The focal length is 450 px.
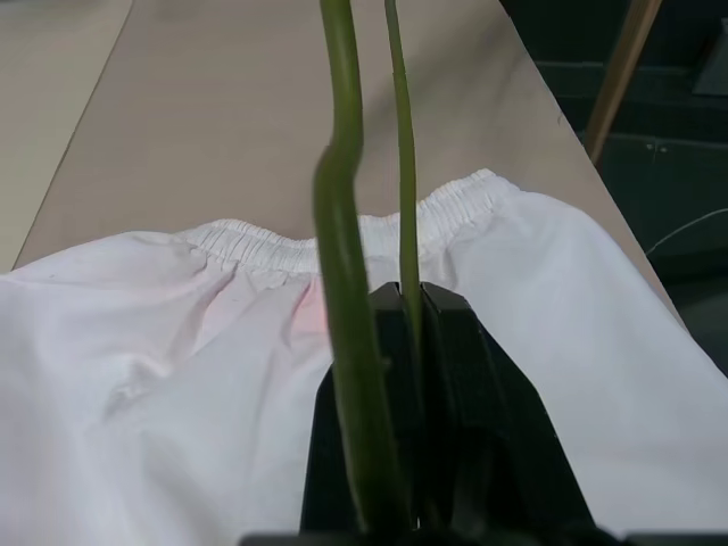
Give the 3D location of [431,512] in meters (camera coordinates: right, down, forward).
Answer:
(0.011, 0.037, 0.068)

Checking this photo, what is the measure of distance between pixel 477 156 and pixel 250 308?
0.19 metres

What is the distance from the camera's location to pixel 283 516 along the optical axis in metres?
0.17

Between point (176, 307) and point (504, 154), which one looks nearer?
point (176, 307)

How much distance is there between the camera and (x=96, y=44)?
0.47m

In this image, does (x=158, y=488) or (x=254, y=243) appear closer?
(x=158, y=488)

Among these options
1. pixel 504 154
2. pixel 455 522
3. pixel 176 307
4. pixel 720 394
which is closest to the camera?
pixel 455 522

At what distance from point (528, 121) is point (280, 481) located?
29.1cm

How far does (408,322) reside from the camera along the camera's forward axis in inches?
3.02

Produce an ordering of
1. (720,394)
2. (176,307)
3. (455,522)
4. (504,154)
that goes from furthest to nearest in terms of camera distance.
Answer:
(504,154) > (176,307) > (720,394) > (455,522)

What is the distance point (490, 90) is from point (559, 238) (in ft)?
0.65

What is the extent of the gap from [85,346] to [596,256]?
0.811 ft

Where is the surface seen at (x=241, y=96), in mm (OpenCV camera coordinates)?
(-105, -155, 386)

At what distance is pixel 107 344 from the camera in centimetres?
22.2

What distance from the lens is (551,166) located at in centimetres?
29.6

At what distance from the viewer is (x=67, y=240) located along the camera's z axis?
1.008 feet

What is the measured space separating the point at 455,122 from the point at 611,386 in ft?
0.73

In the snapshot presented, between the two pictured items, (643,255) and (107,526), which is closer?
(107,526)

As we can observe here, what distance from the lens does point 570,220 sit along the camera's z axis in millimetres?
205

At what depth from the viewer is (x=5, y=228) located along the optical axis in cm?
32.1

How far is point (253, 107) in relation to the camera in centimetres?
37.5

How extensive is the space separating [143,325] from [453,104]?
27.1 cm

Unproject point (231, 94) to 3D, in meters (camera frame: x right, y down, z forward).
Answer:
(-0.115, -0.157, 0.388)
